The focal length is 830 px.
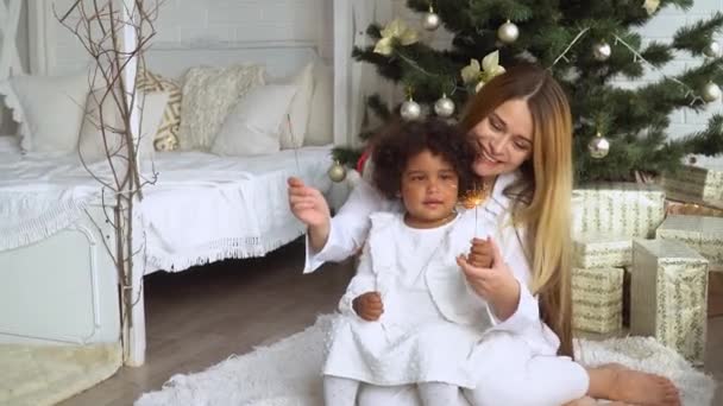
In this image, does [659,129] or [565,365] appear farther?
[659,129]

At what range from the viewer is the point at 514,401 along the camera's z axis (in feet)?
4.30

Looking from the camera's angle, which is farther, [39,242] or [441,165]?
[39,242]

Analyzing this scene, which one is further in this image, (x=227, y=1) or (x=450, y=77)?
(x=227, y=1)

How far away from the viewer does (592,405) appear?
1.41m

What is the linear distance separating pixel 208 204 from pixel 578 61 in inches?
41.1

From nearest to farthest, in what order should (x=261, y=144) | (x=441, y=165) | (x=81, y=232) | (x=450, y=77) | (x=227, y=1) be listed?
(x=441, y=165) < (x=81, y=232) < (x=450, y=77) < (x=261, y=144) < (x=227, y=1)

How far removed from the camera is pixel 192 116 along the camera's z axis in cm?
300

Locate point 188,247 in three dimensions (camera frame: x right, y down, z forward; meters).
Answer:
(-0.44, 0.11, 2.11)

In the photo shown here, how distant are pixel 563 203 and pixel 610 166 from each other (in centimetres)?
77

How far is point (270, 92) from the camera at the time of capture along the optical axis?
2.79 metres

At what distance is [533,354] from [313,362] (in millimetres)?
574

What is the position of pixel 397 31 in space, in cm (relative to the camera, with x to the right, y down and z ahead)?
(10, -47, 228)

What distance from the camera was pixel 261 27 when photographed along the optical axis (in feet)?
10.7

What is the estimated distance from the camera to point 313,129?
2.96m

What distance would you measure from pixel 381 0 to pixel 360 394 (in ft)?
6.23

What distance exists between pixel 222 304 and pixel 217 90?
0.93 m

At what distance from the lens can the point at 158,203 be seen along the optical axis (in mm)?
2041

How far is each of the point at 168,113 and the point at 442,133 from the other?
1.88m

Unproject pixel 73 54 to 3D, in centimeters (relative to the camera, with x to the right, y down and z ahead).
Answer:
(-121, -62, 348)

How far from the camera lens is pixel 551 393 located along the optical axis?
136 centimetres

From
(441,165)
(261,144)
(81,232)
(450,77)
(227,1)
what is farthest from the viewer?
(227,1)

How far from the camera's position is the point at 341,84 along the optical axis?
2.79 metres
